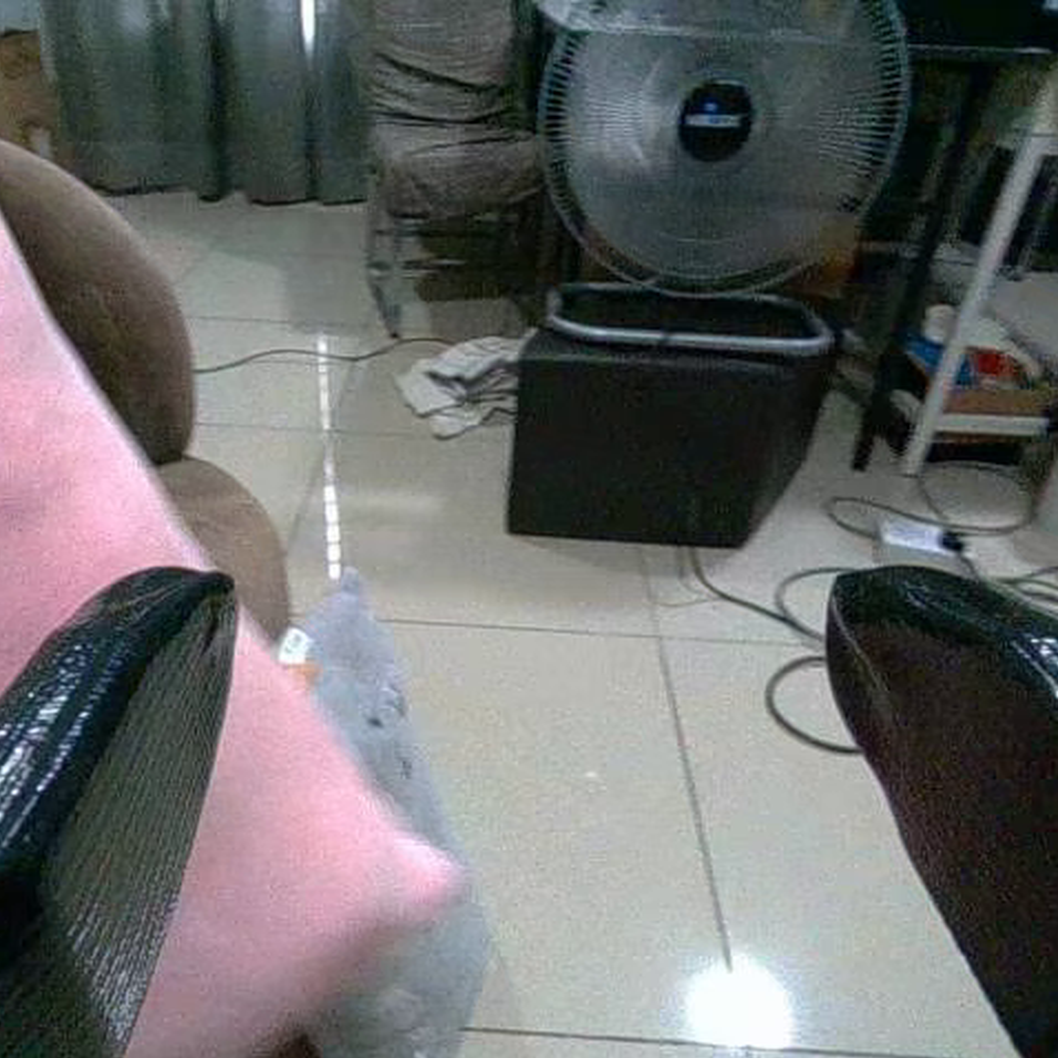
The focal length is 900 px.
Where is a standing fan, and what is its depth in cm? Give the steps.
Location: (720, 133)
Endpoints: (545, 147), (895, 147)
Size in the image = 895 - 545 = 350 px
Physical size ≈ 43.2 cm
Distance from the camera = focal length * physical size / size in the image = 900 * 43.2 / 350 = 111.1 cm
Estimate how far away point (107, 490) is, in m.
0.264
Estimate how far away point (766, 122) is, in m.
1.111
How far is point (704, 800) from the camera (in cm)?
98.3
